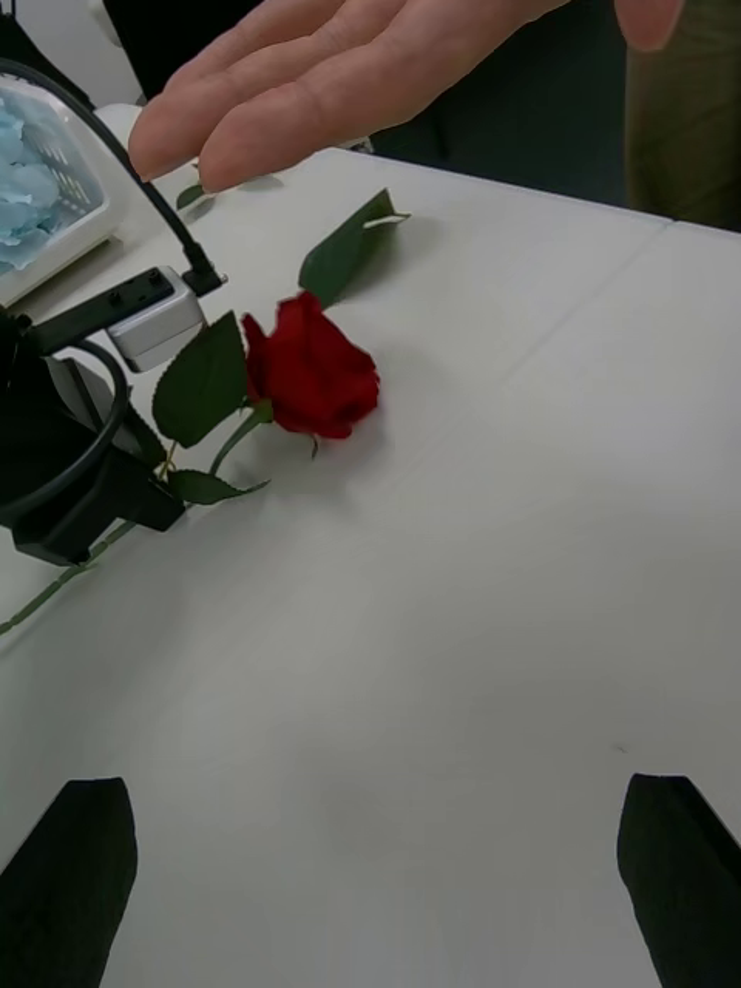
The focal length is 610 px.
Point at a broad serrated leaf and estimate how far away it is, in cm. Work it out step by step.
Position in the image: (209, 378)
Opposite edges: (158, 426), (243, 349)
Apparent span = sqrt((243 - 158)**2 + (426 - 349)**2) = 115 px
Physical span ~ 5.9 cm
Distance from the camera = focal length * physical span / apparent span = 610 * 5.9 / 115 = 31.3 cm
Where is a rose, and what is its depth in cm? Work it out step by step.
Position in the image: (307, 372)
Opposite edges: (270, 400), (341, 334)
Apparent span = sqrt((341 - 270)**2 + (400 - 334)**2) = 97 px
Physical span ~ 5.3 cm
Distance from the camera = focal length * physical span / apparent span = 610 * 5.3 / 97 = 33.3 cm
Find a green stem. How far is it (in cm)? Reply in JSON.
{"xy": [60, 581], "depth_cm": 34.6}
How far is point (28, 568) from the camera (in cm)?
36.5
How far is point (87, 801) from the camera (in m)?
0.09
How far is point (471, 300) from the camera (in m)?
0.39
